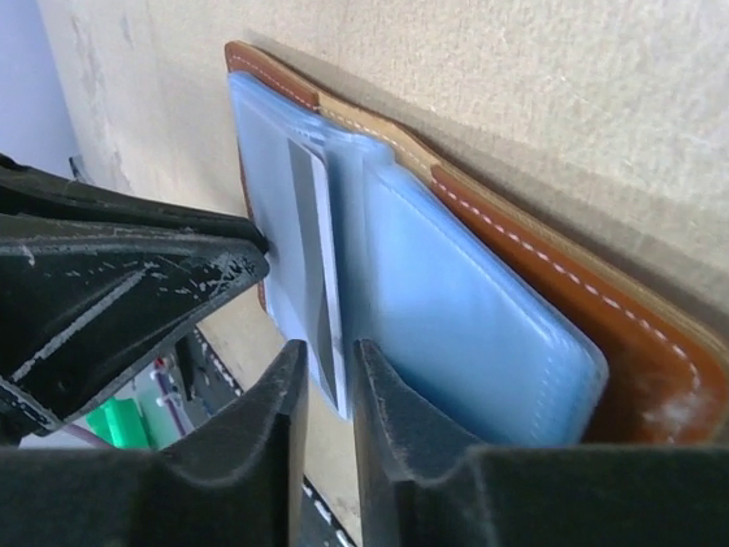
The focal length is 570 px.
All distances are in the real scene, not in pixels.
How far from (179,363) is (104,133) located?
0.635 feet

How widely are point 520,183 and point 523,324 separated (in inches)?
0.98

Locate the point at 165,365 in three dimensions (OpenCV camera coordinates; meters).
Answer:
(-0.147, 0.068, 0.409)

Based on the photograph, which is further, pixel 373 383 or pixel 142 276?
pixel 142 276

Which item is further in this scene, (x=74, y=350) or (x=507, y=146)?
(x=74, y=350)

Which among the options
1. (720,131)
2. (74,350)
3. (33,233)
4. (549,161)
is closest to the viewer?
(720,131)

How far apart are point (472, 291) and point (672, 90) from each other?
0.04m

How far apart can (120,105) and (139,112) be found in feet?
0.15

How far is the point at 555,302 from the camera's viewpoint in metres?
0.09

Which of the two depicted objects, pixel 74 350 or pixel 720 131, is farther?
pixel 74 350

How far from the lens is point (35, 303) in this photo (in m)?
0.16

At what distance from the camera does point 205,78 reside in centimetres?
21.3

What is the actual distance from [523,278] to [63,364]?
0.14 meters

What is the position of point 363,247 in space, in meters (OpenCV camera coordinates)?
(-0.001, -0.006, 0.132)

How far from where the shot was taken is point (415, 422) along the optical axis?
0.09 m

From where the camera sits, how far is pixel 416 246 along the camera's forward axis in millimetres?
114

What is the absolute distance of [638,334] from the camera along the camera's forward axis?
8.2cm

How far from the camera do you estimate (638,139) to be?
0.08 meters

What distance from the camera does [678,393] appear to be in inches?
3.10

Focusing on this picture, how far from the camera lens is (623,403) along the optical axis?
0.09 m

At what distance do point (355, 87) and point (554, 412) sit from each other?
85 mm

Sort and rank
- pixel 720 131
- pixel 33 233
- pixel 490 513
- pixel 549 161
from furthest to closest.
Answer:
pixel 33 233 > pixel 549 161 > pixel 720 131 > pixel 490 513

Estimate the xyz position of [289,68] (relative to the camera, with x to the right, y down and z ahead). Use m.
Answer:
(-0.021, -0.056, 0.156)
